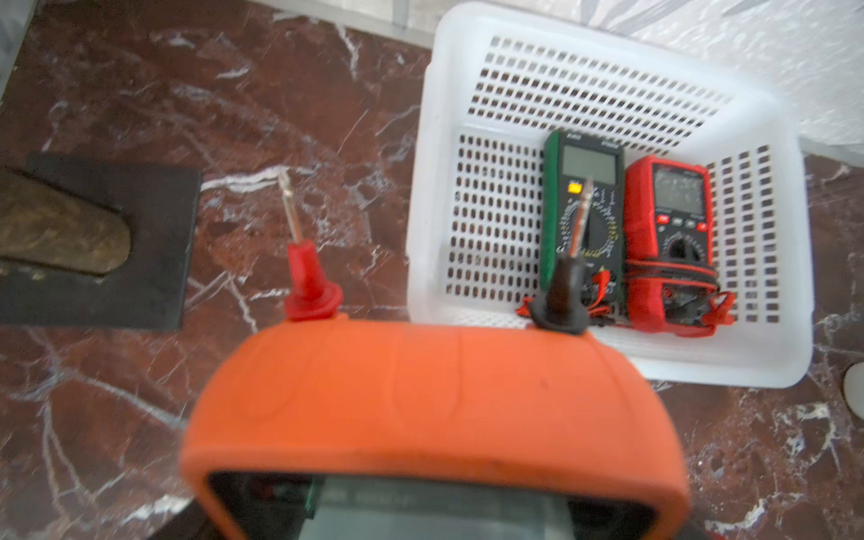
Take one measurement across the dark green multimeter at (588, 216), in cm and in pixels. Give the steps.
Actual size ≈ 8.5 cm
Opposite edges: (543, 215), (622, 218)
Size in the image = √((622 − 543)² + (218 − 215)²) = 79 px
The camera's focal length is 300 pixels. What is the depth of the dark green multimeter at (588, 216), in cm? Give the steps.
Depth = focal length × actual size ÷ size in the image = 300 × 8.5 ÷ 79 = 32.3 cm
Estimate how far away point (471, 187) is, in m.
0.333
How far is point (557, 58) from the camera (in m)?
0.273
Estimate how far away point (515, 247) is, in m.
0.333
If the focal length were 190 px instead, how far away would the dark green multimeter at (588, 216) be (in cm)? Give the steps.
Depth = focal length × actual size ÷ size in the image = 190 × 8.5 ÷ 79 = 20.4 cm
